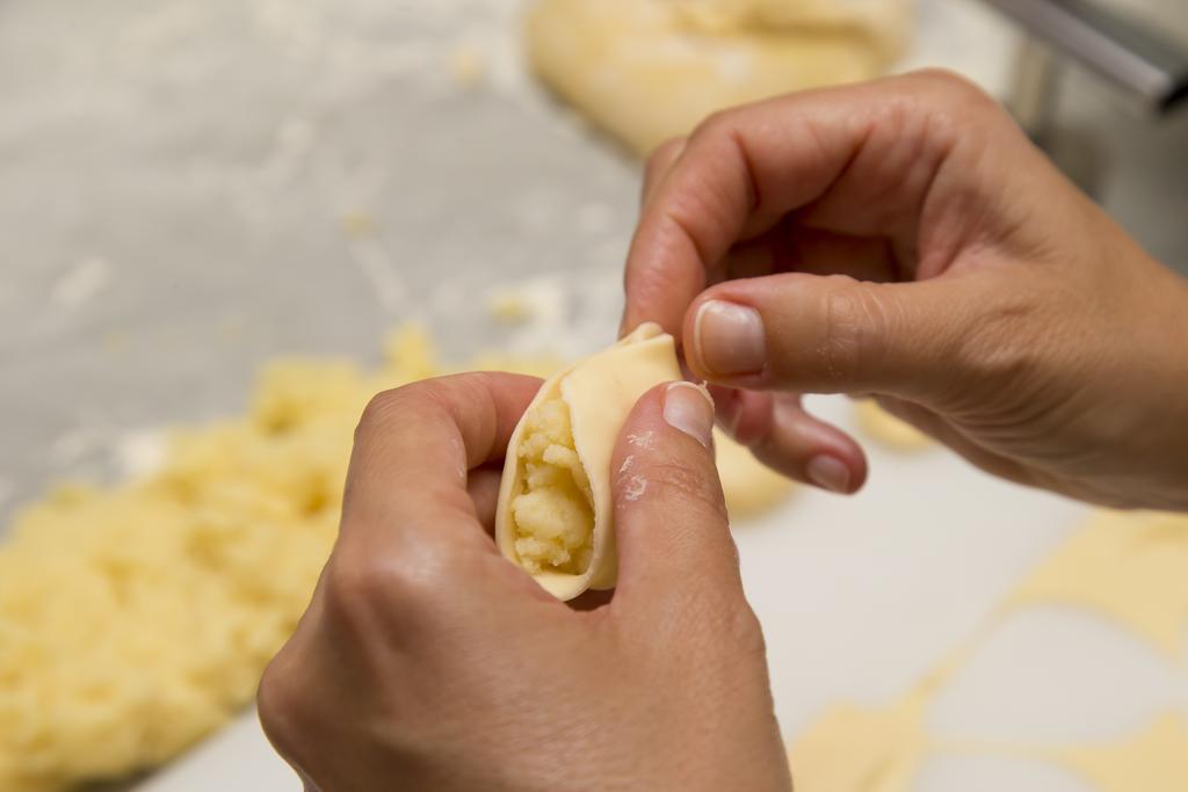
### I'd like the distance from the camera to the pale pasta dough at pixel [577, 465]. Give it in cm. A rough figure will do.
About 33 cm

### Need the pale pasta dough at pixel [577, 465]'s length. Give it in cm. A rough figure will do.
About 6 cm

